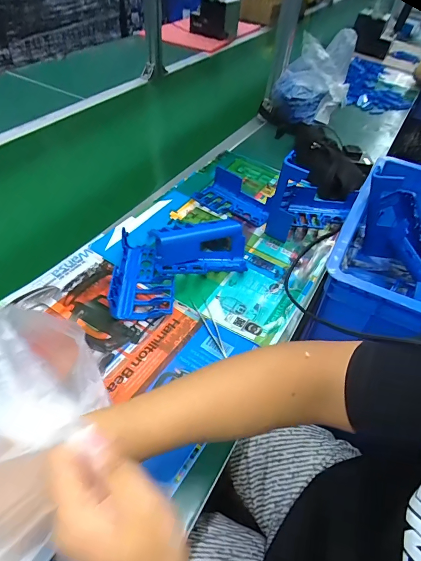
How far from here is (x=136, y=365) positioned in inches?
19.02

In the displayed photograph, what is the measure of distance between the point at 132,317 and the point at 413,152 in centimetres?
147.6

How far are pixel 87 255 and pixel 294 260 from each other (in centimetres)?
37.1

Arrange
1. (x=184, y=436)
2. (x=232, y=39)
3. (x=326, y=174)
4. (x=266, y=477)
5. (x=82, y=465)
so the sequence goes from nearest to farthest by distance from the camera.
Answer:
(x=82, y=465) → (x=184, y=436) → (x=266, y=477) → (x=326, y=174) → (x=232, y=39)

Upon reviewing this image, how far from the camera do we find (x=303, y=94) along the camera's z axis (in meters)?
0.99

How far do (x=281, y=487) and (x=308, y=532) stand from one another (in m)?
0.11

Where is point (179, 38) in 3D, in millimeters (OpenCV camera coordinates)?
(-135, -1076, 1572)

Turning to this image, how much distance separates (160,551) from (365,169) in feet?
2.98

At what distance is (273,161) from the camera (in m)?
0.92

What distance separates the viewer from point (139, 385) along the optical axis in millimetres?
468

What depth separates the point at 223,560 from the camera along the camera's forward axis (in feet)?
1.64

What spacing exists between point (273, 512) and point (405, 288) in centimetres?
43.0

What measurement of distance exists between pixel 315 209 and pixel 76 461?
67.3 cm

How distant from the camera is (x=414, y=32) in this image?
221.9cm

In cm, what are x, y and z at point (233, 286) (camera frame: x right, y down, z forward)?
(3.8, 1.0, 59.7)

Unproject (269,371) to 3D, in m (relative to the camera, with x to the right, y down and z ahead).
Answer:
(0.057, 0.087, 0.338)

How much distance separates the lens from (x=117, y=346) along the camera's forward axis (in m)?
0.50

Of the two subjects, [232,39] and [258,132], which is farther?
[232,39]

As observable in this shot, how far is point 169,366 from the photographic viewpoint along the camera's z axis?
0.49 metres

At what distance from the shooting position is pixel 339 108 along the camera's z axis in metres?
1.05

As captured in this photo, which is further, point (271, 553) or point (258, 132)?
point (258, 132)

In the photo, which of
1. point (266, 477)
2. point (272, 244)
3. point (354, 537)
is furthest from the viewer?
point (272, 244)

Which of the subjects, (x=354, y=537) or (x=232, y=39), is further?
(x=232, y=39)
